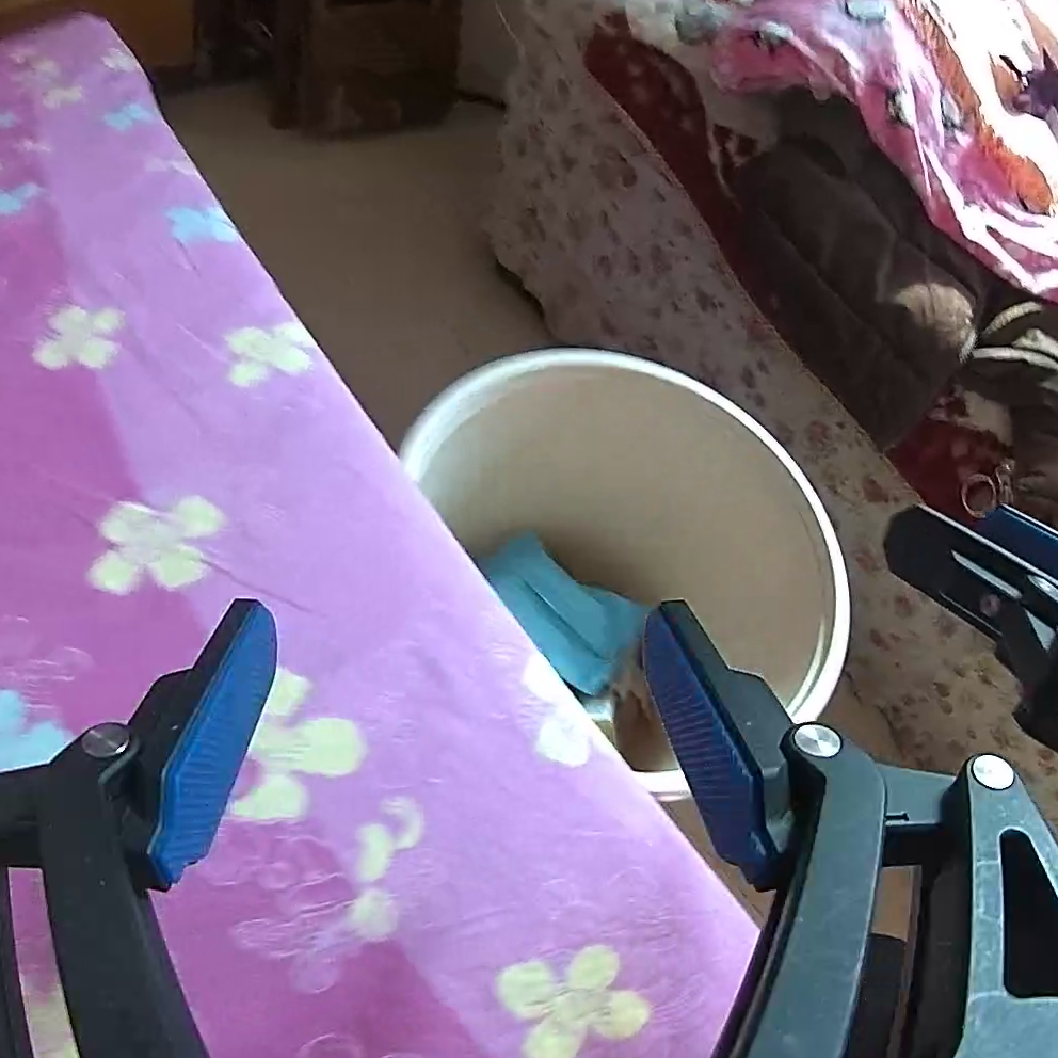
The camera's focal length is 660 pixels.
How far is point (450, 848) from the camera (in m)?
0.15
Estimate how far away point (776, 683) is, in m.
0.34
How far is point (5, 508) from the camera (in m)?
0.18
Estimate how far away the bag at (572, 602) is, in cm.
50.1
